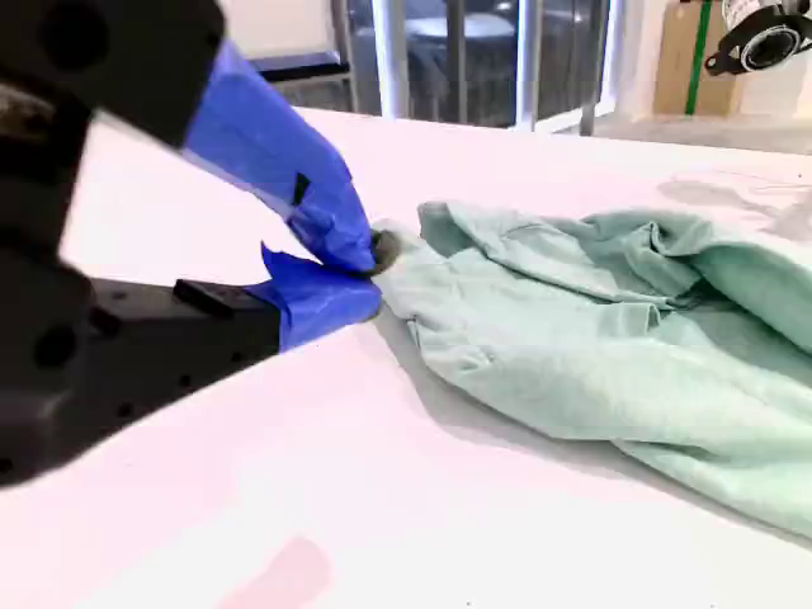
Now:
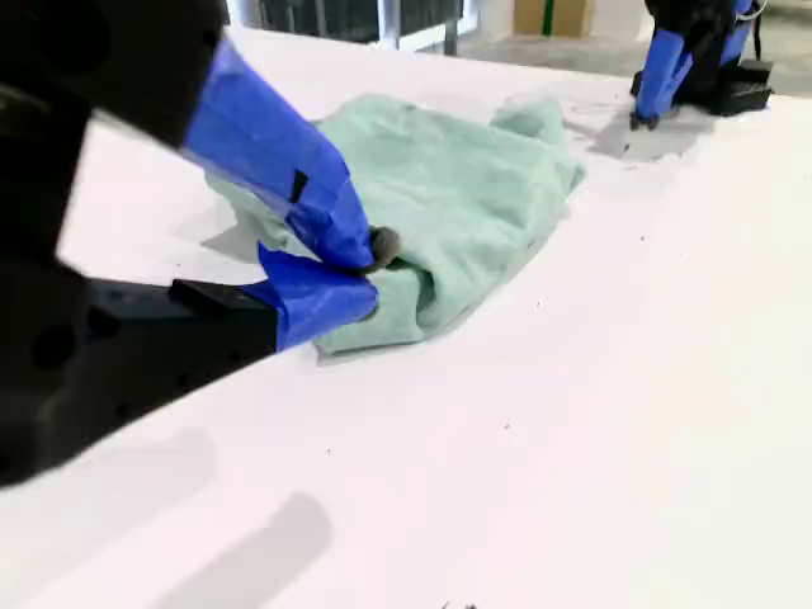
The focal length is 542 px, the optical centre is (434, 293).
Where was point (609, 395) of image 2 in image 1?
out of view
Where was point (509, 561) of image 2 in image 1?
out of view
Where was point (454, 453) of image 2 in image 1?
out of view
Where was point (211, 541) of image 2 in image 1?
out of view
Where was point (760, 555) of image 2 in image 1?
out of view
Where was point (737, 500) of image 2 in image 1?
out of view
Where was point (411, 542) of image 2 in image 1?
out of view
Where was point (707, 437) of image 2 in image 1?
out of view
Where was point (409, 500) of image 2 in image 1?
out of view
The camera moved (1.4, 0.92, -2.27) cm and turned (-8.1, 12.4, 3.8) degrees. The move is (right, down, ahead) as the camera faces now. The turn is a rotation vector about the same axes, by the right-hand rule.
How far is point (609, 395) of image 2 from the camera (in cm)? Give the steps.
In image 1: out of view, so can't triangulate
Estimated depth ≈ 18.3 cm
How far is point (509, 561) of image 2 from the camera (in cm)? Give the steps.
In image 1: out of view, so can't triangulate
Estimated depth ≈ 13.2 cm
